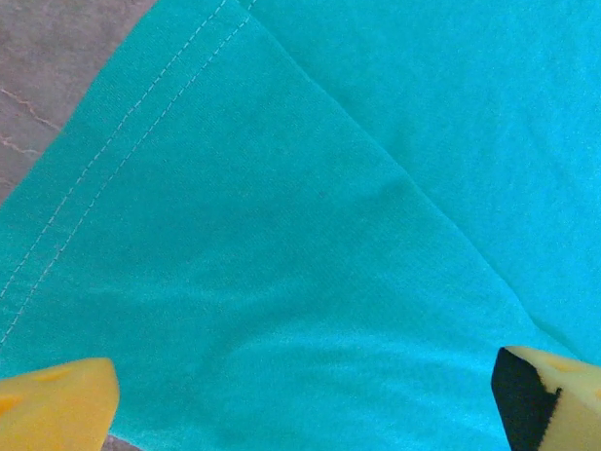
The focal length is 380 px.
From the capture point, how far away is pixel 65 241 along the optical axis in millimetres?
113

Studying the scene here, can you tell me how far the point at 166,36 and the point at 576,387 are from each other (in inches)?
4.94

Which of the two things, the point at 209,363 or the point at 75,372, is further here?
the point at 209,363

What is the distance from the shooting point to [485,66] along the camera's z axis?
12.5 cm

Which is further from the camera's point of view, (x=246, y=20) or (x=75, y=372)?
(x=246, y=20)

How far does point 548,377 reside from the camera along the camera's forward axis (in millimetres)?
74

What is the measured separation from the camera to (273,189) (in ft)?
0.394

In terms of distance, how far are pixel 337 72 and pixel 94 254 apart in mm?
92

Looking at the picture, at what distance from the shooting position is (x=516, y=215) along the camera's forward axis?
5.47 inches

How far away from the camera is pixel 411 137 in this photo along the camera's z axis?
0.125 m

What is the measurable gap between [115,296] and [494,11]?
15.0 cm

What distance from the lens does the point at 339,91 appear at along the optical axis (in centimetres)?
11.8

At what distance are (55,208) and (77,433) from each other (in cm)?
6.3

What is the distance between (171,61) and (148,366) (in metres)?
0.095

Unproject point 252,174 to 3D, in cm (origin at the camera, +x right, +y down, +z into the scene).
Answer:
(-1.5, -1.6, 11.8)

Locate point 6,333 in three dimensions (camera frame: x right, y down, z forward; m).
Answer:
(-0.090, 0.033, 0.116)

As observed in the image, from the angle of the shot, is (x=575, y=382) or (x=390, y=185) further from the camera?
(x=390, y=185)

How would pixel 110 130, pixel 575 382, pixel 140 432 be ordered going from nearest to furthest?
pixel 575 382
pixel 110 130
pixel 140 432

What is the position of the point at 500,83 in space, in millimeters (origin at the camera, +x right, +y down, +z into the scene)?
(67, -47, 127)

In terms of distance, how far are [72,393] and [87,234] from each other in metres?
0.050

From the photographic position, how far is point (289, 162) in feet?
0.391

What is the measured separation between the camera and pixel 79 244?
0.113 metres

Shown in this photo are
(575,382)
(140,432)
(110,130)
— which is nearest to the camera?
(575,382)
